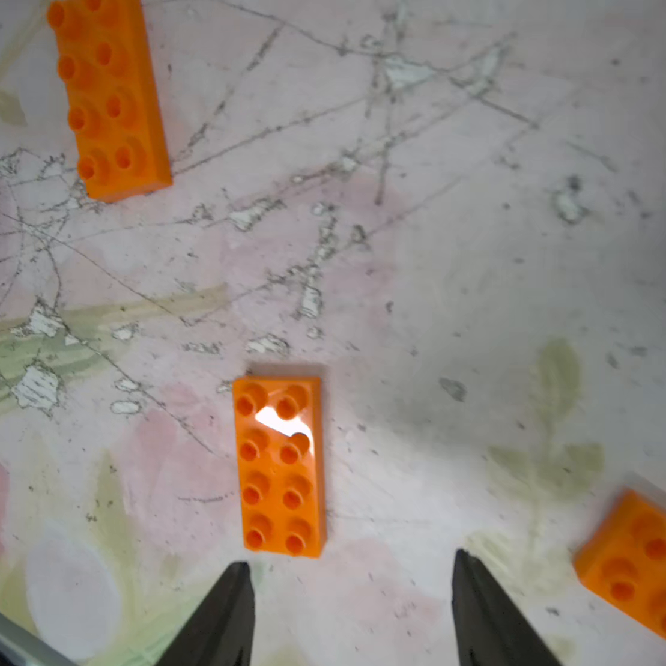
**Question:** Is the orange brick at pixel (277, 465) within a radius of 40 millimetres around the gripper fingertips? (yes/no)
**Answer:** No

